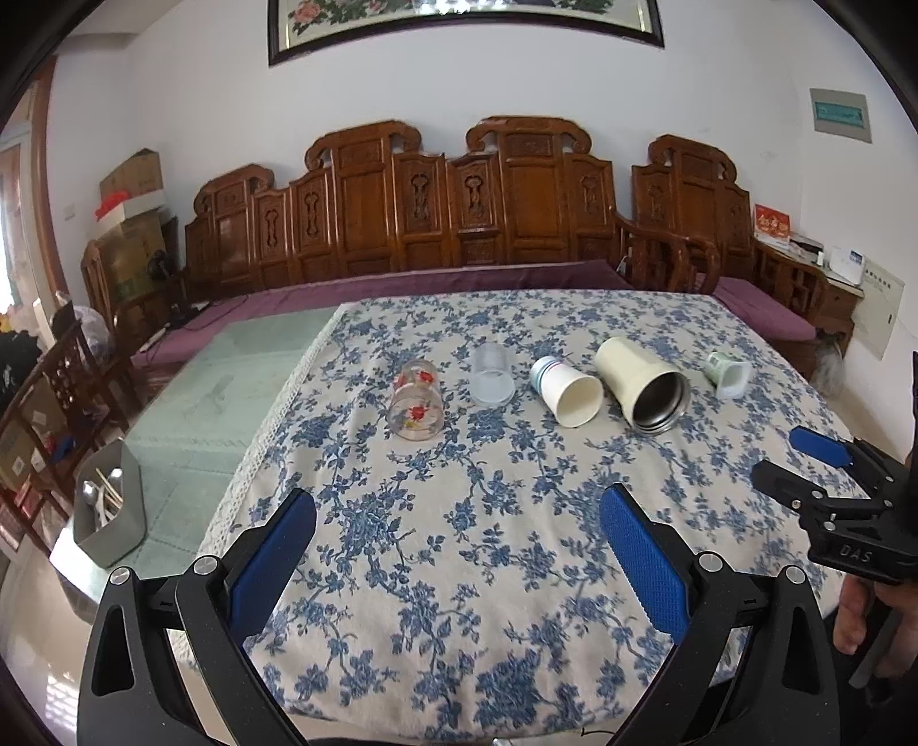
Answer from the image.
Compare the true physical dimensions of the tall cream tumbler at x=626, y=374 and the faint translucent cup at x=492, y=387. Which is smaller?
faint translucent cup
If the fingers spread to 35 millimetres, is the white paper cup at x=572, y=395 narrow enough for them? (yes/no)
no
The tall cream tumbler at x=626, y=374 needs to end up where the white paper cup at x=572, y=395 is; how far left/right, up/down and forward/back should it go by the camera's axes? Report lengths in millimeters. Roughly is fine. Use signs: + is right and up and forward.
[-69, -25, 10]
